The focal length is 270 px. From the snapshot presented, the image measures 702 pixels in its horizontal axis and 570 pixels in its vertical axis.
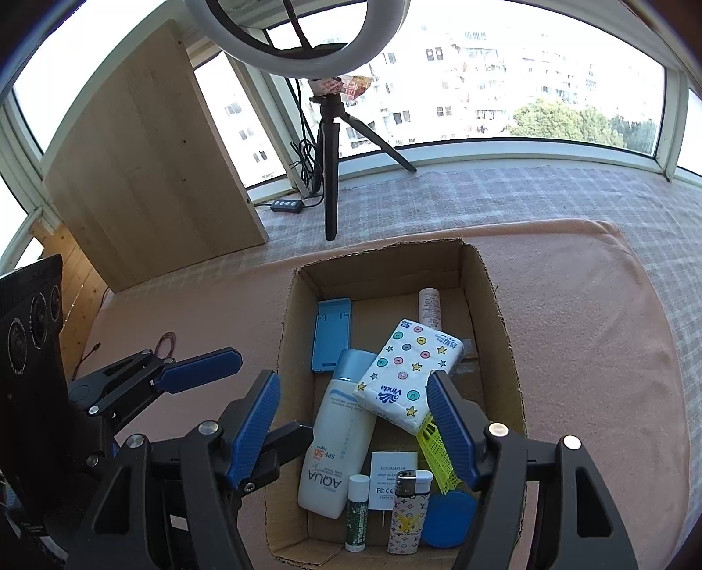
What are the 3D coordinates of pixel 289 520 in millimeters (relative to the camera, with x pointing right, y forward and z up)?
(-49, 157, -169)

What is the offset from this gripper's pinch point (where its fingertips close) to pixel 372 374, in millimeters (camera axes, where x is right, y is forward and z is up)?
(13, 59, -14)

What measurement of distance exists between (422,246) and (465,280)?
5.7 centimetres

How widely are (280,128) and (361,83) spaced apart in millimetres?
154

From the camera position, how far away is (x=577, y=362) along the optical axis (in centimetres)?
18.8

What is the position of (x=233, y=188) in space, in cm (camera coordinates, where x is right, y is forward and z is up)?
(-17.2, 33.9, 16.8)

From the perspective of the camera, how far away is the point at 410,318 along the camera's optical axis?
26.2 cm

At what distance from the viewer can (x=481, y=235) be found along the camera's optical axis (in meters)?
0.299

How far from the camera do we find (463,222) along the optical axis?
12.55 inches

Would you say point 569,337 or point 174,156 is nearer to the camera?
point 569,337

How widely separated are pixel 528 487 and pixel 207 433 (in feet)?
0.769

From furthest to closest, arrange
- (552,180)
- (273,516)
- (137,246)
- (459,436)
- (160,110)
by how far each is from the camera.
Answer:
(137,246), (552,180), (160,110), (273,516), (459,436)

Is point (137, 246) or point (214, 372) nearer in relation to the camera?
point (214, 372)

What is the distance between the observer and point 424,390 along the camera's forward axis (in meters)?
0.170

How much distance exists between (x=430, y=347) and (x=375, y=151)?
398 mm

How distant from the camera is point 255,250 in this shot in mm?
409

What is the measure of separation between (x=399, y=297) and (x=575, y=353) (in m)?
0.196

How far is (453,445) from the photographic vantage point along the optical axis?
77 mm

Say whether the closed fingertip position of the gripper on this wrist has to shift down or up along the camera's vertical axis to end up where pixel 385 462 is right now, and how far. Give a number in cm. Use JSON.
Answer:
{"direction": "down", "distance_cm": 7.9}

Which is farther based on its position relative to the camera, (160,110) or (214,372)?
(160,110)

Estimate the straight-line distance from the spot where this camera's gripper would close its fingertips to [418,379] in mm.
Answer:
65

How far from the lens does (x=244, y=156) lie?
0.441 metres

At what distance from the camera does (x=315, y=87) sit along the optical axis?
0.776ft

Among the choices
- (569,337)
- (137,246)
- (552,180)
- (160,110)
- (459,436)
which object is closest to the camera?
(459,436)

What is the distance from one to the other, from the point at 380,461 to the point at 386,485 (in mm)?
19

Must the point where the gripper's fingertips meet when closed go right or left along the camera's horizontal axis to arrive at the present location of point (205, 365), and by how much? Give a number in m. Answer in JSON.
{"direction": "left", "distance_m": 0.091}

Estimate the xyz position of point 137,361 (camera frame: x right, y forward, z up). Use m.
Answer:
(-0.140, 0.132, -0.037)
